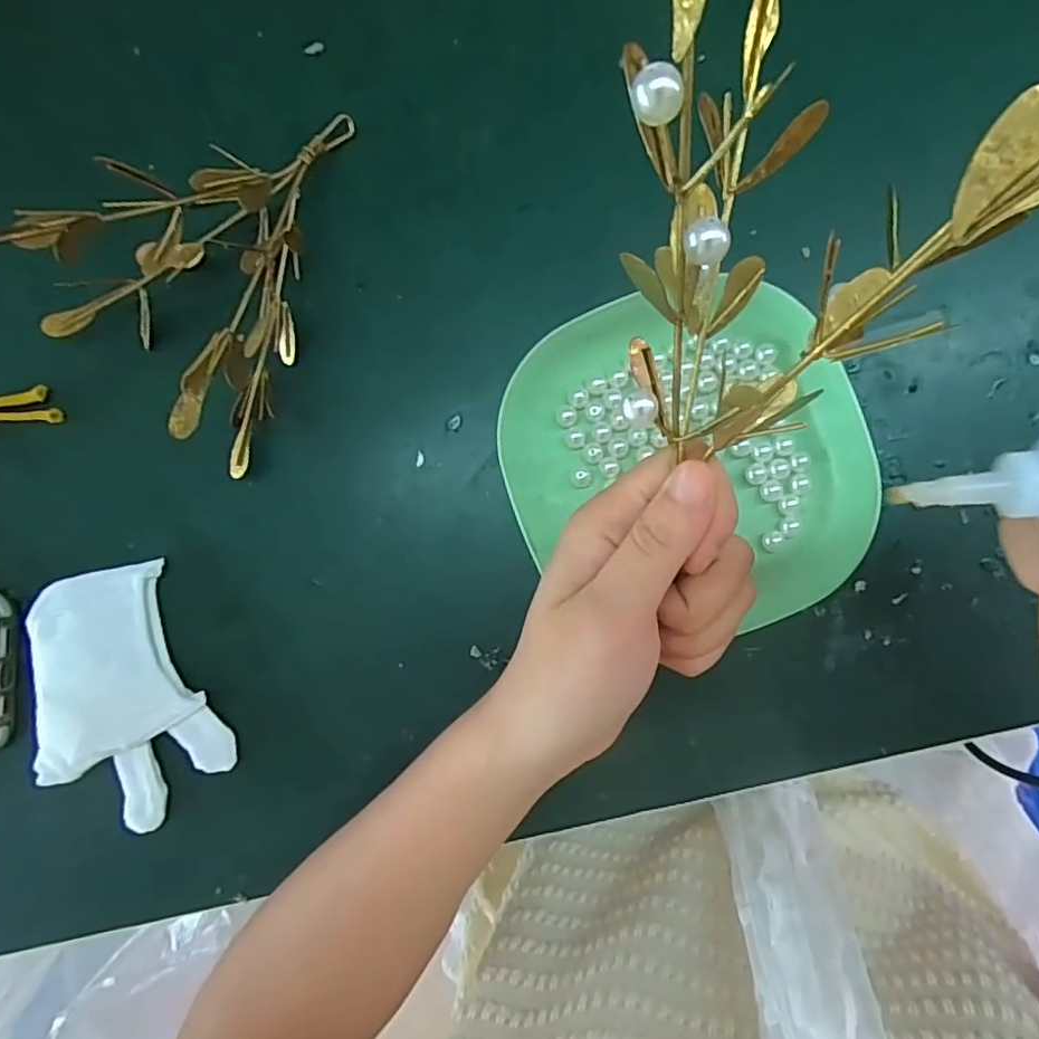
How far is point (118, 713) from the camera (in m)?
0.283
